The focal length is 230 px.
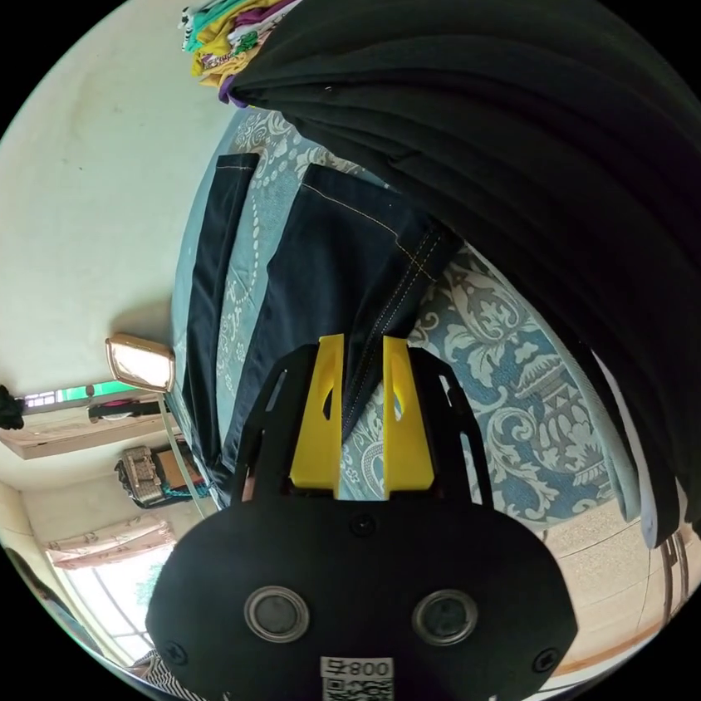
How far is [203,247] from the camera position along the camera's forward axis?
52.7cm

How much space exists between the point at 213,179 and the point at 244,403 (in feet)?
1.87

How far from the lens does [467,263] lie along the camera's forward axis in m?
0.16

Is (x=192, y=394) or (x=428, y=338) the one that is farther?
(x=192, y=394)

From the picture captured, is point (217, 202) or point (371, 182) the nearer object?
point (371, 182)

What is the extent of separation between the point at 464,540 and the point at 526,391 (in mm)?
151

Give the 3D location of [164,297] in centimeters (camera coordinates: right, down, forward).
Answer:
(-87.5, -24.0, 88.4)

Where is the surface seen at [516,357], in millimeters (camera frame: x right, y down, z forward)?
(124, 6, 149)

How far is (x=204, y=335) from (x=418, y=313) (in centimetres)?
60.8

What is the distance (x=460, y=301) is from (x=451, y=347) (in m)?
0.04

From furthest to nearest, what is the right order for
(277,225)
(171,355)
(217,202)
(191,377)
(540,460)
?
1. (171,355)
2. (191,377)
3. (217,202)
4. (277,225)
5. (540,460)

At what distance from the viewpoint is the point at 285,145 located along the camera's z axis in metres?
0.29

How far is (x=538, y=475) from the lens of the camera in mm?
137

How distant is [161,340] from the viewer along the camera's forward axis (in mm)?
1053

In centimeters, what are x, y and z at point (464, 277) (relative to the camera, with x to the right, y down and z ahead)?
(9.0, -5.8, 16.7)

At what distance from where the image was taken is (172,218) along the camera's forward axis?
626 millimetres

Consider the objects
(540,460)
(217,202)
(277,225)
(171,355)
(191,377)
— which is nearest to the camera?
(540,460)

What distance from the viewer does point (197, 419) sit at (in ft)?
2.17

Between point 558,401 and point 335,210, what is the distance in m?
0.28

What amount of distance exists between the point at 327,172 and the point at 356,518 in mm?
307

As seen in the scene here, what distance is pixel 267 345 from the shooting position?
0.36m

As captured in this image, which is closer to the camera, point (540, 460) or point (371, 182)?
point (540, 460)

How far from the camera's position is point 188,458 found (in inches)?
88.70
